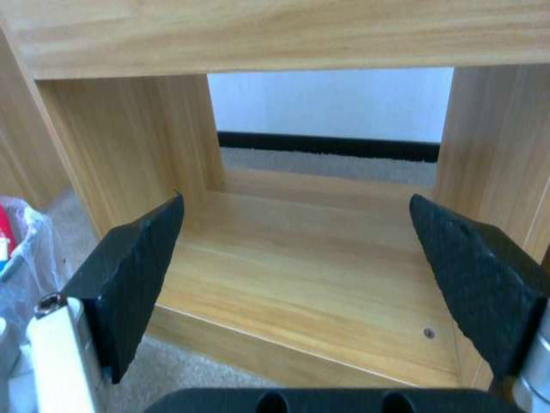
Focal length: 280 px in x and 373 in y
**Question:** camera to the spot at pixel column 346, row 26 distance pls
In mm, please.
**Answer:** Approximately 209 millimeters.

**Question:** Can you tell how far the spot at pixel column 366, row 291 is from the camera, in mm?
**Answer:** Approximately 470 millimeters.

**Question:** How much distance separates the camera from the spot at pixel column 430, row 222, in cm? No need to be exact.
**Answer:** Approximately 11 centimeters.

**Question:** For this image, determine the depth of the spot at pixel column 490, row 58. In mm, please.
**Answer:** Approximately 183 millimeters.

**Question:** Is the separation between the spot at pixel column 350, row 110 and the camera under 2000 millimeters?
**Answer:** Yes.

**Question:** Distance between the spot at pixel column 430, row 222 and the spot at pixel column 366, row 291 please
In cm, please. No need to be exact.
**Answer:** Approximately 39 centimeters.

